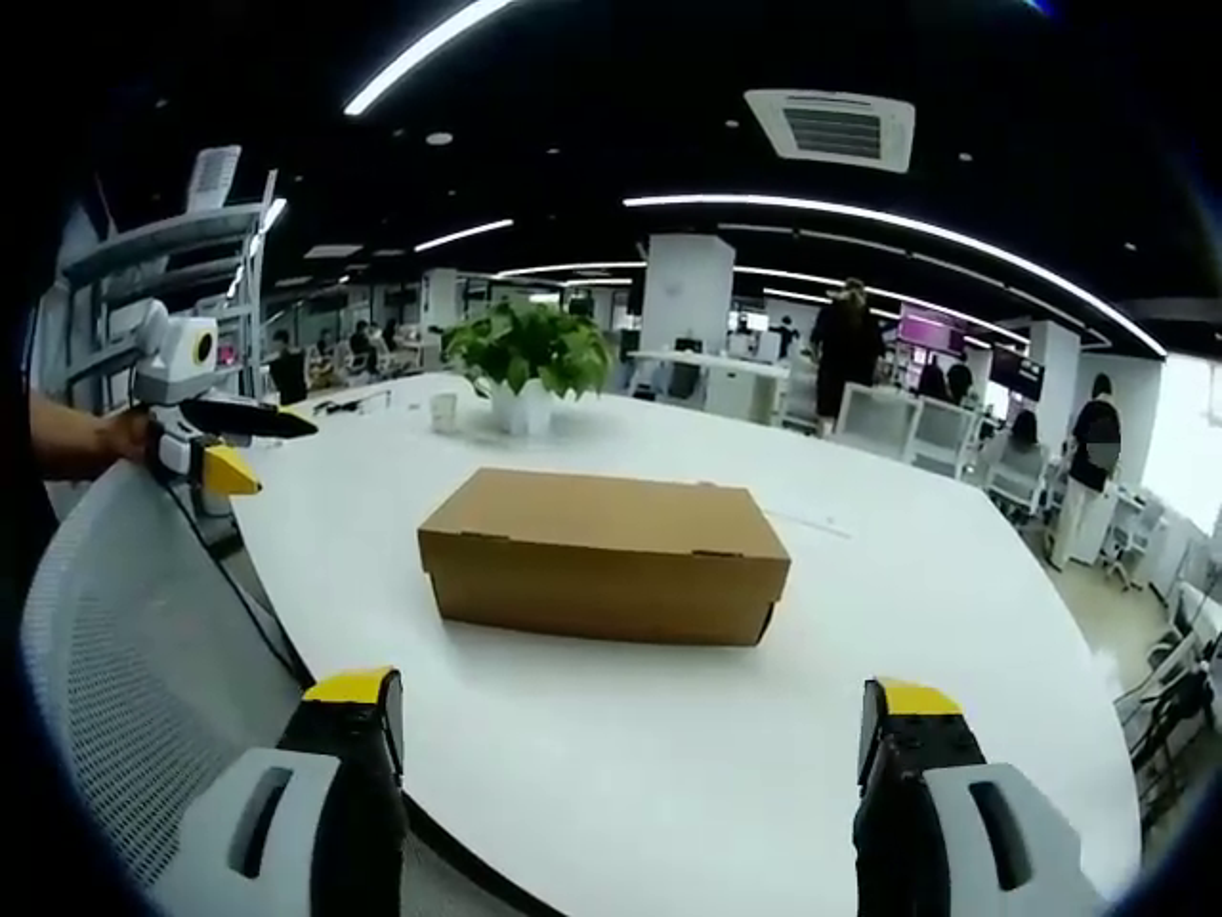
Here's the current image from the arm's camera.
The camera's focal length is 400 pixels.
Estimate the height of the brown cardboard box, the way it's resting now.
0.097 metres
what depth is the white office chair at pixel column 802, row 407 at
3.012 metres
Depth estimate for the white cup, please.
0.853 metres
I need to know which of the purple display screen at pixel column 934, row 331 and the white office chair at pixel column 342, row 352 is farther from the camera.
the white office chair
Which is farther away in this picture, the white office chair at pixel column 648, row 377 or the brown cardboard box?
the white office chair
